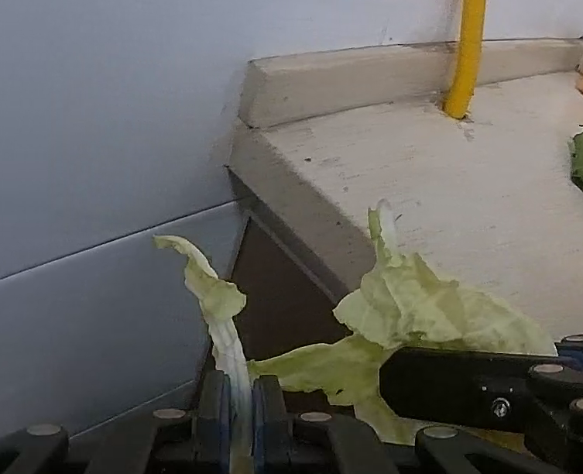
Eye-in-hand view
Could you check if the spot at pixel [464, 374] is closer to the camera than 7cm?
no
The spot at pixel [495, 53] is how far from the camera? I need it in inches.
20.1in
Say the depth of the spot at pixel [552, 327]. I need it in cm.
29.5cm
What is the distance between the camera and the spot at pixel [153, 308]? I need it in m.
0.439m
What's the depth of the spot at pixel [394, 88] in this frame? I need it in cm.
42.5cm
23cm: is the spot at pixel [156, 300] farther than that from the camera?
yes
